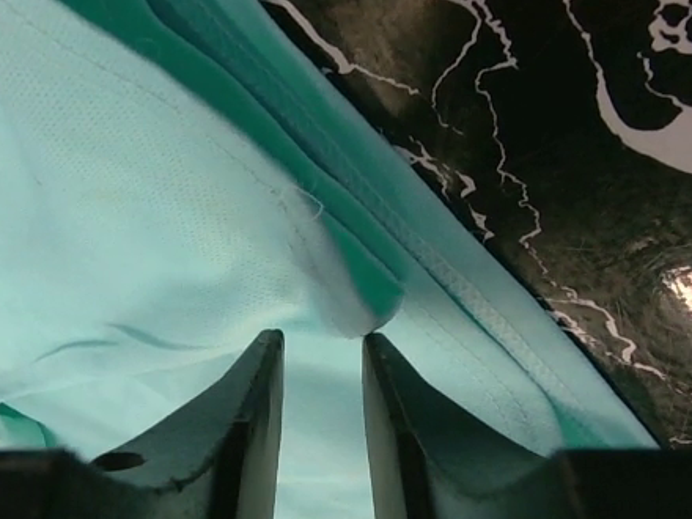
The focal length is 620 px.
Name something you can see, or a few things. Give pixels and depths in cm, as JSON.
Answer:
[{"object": "cloth", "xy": [118, 227], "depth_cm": 15.8}]

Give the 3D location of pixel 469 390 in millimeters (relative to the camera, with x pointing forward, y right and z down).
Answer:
(169, 34, 36)

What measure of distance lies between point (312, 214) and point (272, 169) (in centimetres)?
1.4

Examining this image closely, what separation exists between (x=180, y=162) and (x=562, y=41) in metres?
0.074

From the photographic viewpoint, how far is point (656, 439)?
15.6cm

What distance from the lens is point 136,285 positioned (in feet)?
0.614

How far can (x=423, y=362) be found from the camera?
0.168 metres

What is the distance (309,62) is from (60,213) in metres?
0.089

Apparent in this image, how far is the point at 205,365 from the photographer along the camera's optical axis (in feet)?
0.759

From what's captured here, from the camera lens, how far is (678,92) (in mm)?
93

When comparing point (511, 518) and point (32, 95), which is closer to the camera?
point (511, 518)

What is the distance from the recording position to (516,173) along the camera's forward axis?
0.115m

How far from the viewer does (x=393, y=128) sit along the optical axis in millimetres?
118

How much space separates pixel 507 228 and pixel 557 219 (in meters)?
0.010

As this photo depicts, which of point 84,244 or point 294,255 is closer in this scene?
point 294,255

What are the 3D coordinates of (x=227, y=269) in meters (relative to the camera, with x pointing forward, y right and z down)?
(0.160, -0.031, 0.003)

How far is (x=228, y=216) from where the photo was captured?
0.455 ft
